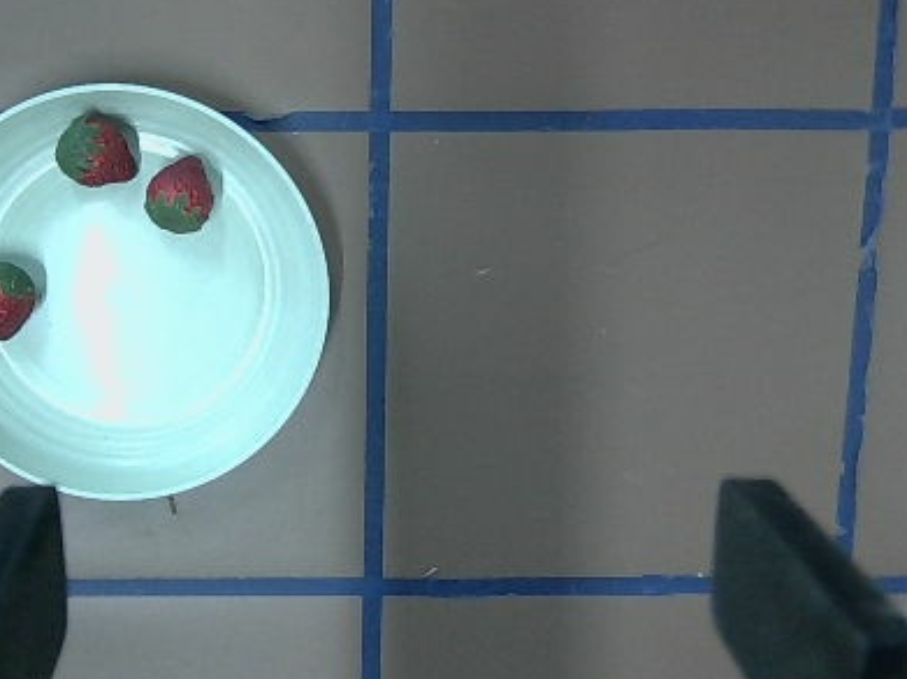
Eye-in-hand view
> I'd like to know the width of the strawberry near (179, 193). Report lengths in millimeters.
31 mm
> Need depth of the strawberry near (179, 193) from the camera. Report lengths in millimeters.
492 mm
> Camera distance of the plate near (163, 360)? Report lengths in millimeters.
528 mm
